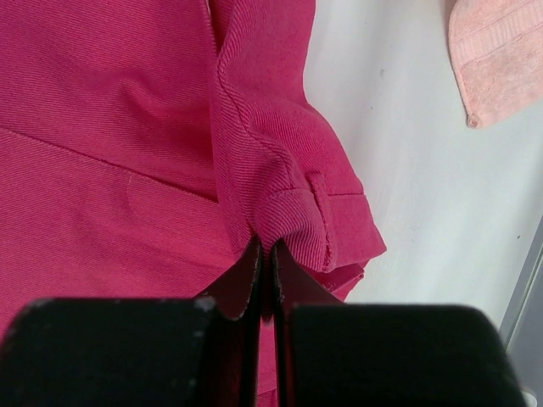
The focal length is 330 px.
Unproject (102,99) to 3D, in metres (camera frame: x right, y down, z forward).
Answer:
(-0.109, -0.066, 0.210)

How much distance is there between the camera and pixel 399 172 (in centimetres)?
29.2

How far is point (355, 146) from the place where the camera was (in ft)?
0.899

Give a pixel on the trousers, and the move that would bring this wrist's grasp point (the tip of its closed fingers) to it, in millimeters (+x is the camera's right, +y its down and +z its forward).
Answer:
(128, 127), offset (-92, -68, 68)

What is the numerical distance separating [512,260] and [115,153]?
1.327ft

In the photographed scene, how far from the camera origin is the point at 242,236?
0.166 m

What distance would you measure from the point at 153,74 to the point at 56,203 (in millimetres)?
106

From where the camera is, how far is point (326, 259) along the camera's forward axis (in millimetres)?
165

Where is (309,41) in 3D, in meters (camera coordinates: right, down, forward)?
(0.027, -0.119, 0.242)

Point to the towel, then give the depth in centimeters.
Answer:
[501, 59], 28.7 centimeters

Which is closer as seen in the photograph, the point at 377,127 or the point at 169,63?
the point at 169,63

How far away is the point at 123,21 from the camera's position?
0.205 metres

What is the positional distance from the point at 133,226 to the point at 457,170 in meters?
0.286

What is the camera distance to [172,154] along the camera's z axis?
0.229 meters

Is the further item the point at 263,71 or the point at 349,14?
the point at 349,14

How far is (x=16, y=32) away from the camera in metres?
0.191

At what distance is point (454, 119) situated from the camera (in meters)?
0.294

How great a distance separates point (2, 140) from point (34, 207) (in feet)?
0.146

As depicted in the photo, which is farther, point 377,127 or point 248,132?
point 377,127
